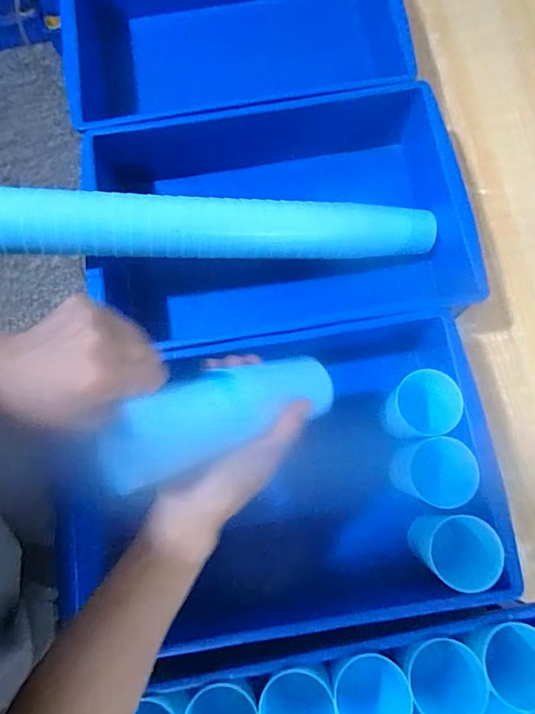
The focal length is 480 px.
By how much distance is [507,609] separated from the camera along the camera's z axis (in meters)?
0.419

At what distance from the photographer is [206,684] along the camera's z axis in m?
0.410

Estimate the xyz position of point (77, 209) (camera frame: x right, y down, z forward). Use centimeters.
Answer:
(-18.0, -14.0, 45.7)

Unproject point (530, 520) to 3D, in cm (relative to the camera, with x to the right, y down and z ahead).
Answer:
(29.0, 18.1, 53.1)

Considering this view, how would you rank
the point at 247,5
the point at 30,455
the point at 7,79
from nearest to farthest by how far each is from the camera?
the point at 30,455 < the point at 247,5 < the point at 7,79

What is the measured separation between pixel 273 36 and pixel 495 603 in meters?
0.780

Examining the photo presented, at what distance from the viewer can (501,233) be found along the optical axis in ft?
2.038

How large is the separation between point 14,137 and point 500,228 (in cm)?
167.8

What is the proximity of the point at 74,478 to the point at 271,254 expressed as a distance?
31.1cm

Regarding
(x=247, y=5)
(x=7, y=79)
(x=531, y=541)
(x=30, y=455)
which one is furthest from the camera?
(x=7, y=79)

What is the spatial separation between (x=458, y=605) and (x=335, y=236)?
15.00 inches

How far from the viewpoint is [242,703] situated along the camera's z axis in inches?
17.91

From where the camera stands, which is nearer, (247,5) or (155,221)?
(155,221)

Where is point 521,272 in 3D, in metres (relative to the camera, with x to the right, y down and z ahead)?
(0.320, -0.106, 0.605)

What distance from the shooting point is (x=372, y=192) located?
61.8 cm

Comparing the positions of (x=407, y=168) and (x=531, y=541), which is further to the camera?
(x=407, y=168)

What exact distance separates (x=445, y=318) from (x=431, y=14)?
1.770 ft

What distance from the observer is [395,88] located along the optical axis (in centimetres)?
54.9

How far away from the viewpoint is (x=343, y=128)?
0.587 m

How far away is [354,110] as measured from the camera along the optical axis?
562 mm

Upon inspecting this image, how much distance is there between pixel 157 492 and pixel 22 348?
13.5 cm

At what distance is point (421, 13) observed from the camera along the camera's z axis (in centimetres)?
73.0

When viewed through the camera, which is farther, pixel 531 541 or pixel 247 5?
pixel 247 5
